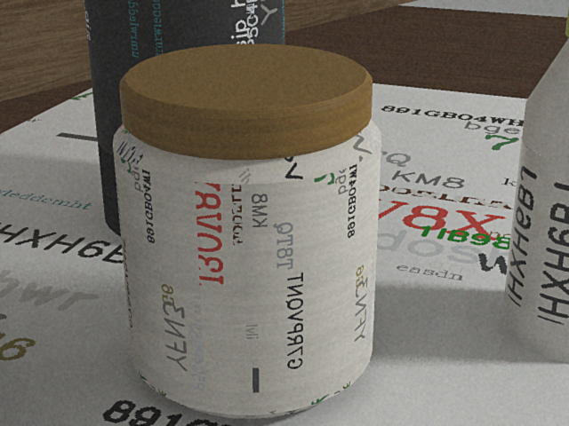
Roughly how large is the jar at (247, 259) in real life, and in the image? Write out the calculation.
Actual size: about 12.6 cm
Edges: (247, 43), (247, 418)
Size in the image = 418 - 43 = 375 px
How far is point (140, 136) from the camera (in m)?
0.265
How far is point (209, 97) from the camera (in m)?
0.259
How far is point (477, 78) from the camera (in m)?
3.453
